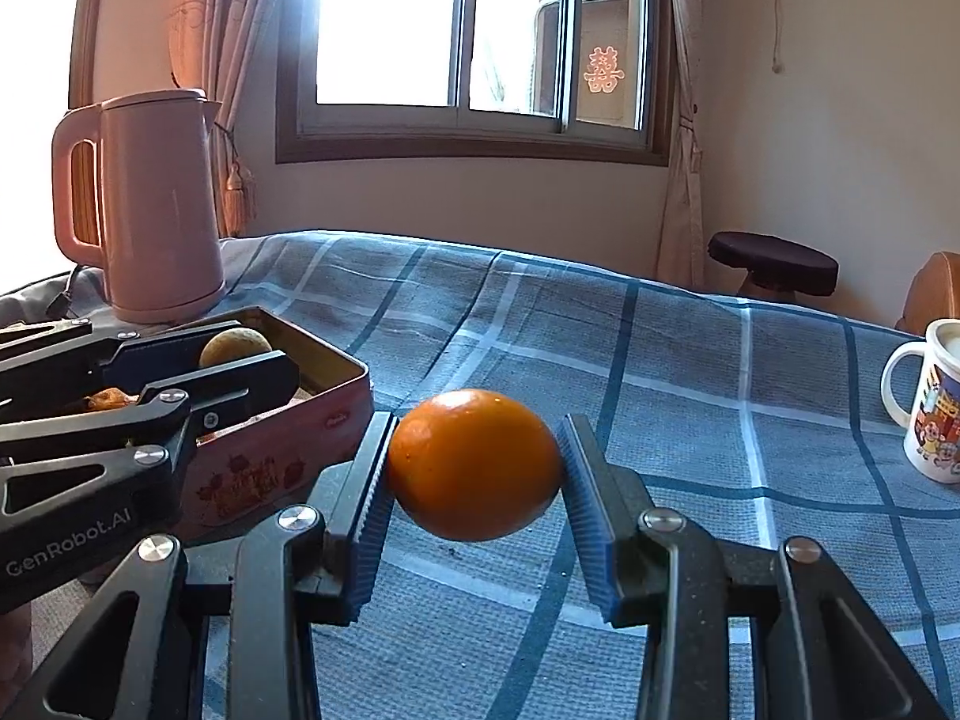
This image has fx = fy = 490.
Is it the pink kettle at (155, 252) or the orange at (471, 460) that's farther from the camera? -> That would be the pink kettle.
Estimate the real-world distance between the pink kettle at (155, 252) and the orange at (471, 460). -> Around 45.0 centimeters.
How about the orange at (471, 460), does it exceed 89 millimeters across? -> No.
